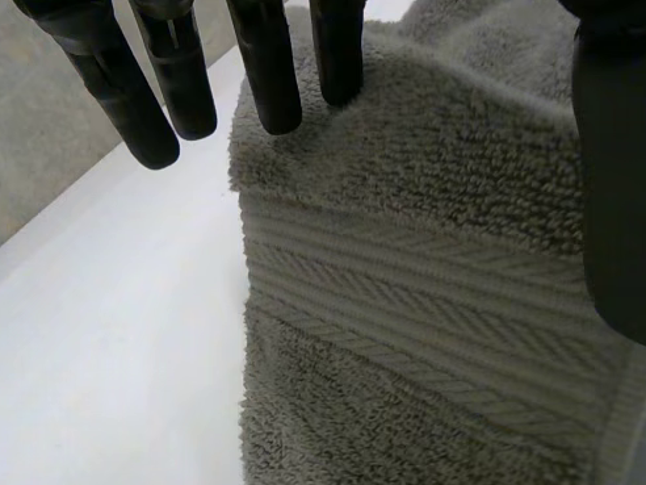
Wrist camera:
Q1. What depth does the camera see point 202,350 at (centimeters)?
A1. Approximately 25.6 cm.

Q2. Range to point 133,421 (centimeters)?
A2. 25.0 cm from the camera.

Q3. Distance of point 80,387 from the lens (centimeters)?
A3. About 29.9 cm from the camera.

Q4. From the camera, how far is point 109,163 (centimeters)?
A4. Estimated at 63.4 cm.

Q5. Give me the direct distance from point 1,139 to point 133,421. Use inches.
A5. Best guess: 20.6 in.

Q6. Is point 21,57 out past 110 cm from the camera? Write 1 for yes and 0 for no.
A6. 0

